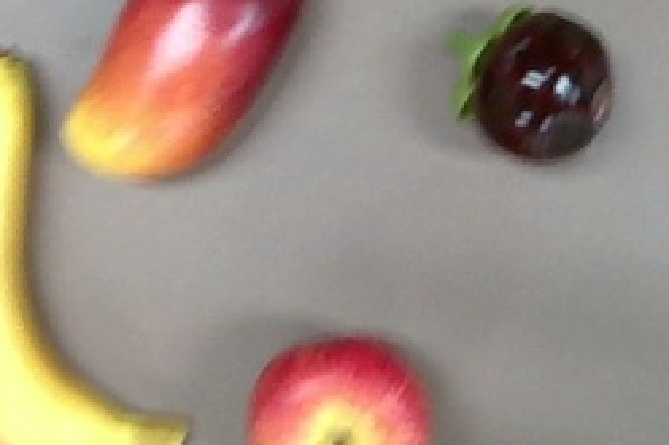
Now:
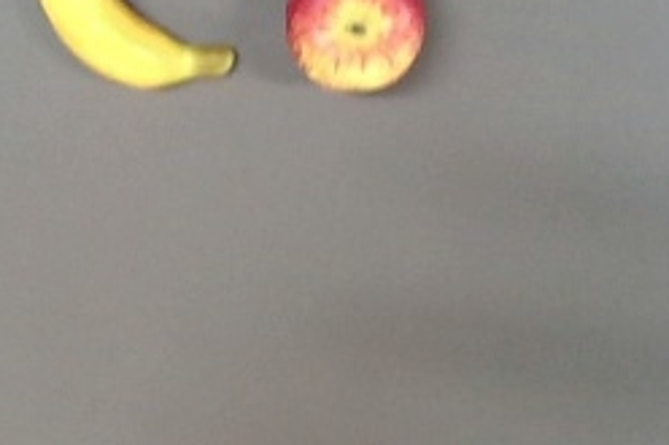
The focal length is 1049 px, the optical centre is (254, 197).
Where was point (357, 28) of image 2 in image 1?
[339, 443]
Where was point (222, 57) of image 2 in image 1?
[171, 434]
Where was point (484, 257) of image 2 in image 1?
out of view
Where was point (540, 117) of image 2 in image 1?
out of view
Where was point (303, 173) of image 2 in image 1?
out of view
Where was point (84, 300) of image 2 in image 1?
out of view
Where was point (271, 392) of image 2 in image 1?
out of view
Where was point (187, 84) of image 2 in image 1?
out of view
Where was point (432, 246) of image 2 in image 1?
out of view
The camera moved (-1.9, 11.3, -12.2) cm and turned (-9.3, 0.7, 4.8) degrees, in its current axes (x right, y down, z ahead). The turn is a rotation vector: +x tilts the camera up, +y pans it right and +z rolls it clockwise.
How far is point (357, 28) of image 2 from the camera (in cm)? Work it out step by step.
Same point in image 1: (339, 443)
Lens distortion: small
Corrected for the turn = (339, 443) rotated by (9.3, -0.7, -4.8) degrees = (337, 261)
Disparity in y = 261 - 28 = 233 px
Pixels from centre = 261 - 197 = 64 px
Depth = (focal length * move down - pixels from centre * move ahead) / disparity = (1049 * 11.3 - 64 * (-12.2)) / 233 = (11853.7 - (-780.8)) / 233 = 12634.5 / 233 = 54.2 cm
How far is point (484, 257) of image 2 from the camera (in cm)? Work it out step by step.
Same point in image 1: out of view, so can't triangulate
Depth: about 62.1 cm
